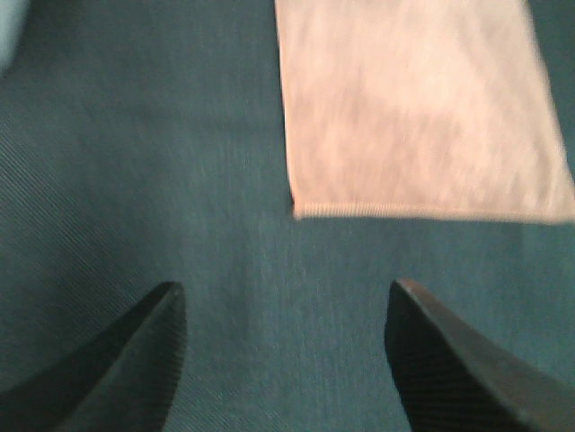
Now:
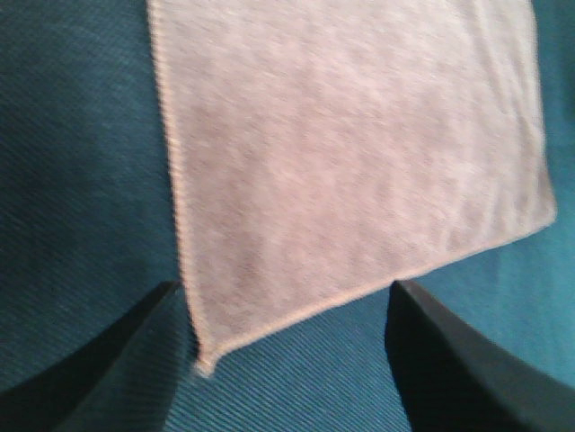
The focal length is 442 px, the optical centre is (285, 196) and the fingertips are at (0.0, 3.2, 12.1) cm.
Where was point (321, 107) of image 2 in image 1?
[368, 109]
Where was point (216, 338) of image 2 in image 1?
[303, 198]
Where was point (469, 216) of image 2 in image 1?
[487, 191]
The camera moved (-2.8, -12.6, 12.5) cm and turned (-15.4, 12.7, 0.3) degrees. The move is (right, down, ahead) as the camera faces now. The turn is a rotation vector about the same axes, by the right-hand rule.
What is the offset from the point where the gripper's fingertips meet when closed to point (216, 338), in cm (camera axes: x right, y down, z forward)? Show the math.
Match in image 1: (303, 198)
Lens distortion: small
Corrected for the turn = (303, 198) rotated by (15.4, -12.7, -0.3) degrees = (202, 75)
Disparity in y = 75 − 338 = -263 px
Pixels from centre = 75 − 196 = -121 px
Depth = (focal length × move down − pixels from centre × move ahead) / disparity = (442 × (-12.6) − (-121) × 12.5) / (-263) = (-5569.2 − (-1512.5)) / (-263) = -4056.7 / (-263) = 15.4 cm
Right of the camera = (x − centre x) × depth / focal length = (216 − 285) × 15.4 / 442 = -2.4 cm
Down from the camera = (y − centre y) × depth / focal length = (338 − 196) × 15.4 / 442 = 4.9 cm
Offset = (right, down, depth) − fingertips = (-2.4, 4.9, 15.4) − (0.0, 3.2, 12.1) = (-2.4, 1.7, 3.3) cm
Between the fingers? no
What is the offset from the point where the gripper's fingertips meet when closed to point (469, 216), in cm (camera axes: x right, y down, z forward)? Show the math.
Match in image 1: (487, 191)
Lens distortion: small
Corrected for the turn = (487, 191) rotated by (15.4, -12.7, -0.3) degrees = (382, 72)
Disparity in y = 72 − 216 = -144 px
Pixels from centre = 72 − 196 = -124 px
Depth = (focal length × move down − pixels from centre × move ahead) / disparity = (442 × (-12.6) − (-124) × 12.5) / (-144) = (-5569.2 − (-1550)) / (-144) = -4019.2 / (-144) = 27.9 cm
Right of the camera = (x − centre x) × depth / focal length = (469 − 285) × 27.9 / 442 = 11.6 cm
Down from the camera = (y − centre y) × depth / focal length = (216 − 196) × 27.9 / 442 = 1.3 cm
Offset = (right, down, depth) − fingertips = (11.6, 1.3, 27.9) − (0.0, 3.2, 12.1) = (11.6, -1.9, 15.8) cm
Between the fingers? no
